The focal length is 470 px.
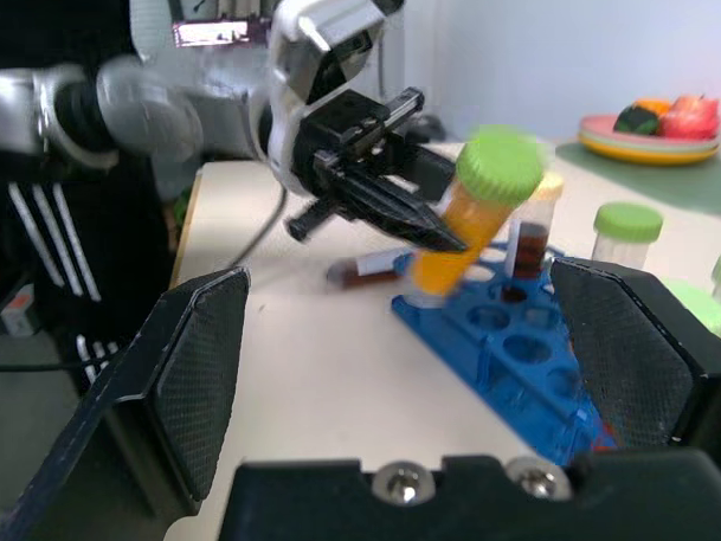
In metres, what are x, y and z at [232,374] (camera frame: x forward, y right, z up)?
(0.090, -0.025, -0.020)

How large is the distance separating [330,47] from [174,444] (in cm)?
17.8

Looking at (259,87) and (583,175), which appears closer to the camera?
(259,87)

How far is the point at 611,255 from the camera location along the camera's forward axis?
26.1 centimetres

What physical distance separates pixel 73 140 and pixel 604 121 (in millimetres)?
767

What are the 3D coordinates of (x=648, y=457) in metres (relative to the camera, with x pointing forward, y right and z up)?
(0.050, 0.031, -0.020)

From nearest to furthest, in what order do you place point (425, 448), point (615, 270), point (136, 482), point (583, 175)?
1. point (136, 482)
2. point (615, 270)
3. point (425, 448)
4. point (583, 175)

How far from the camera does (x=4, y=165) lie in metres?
0.314

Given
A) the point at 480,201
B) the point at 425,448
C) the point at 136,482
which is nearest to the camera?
the point at 136,482

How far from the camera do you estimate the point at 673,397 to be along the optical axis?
0.065 meters

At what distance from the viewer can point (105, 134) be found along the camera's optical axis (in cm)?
30.5

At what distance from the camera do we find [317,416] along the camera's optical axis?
28.4cm

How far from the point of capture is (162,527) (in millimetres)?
69

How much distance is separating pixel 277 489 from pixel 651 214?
0.275 m

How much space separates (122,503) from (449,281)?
0.798ft

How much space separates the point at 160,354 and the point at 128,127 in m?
0.277

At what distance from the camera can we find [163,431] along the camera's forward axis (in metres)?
0.063

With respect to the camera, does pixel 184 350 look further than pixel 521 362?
No

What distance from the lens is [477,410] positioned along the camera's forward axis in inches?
11.31

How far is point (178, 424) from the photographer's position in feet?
0.218

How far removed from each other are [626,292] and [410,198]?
0.164 m

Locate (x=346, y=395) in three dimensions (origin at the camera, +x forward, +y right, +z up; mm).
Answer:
(299, -9, -80)
